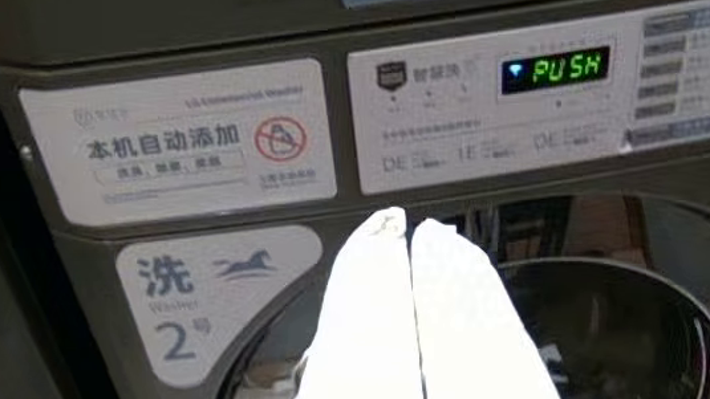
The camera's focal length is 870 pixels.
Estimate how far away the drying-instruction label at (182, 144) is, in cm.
57.0
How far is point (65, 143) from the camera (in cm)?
55.9
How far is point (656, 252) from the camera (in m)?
0.680
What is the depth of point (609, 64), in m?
0.552
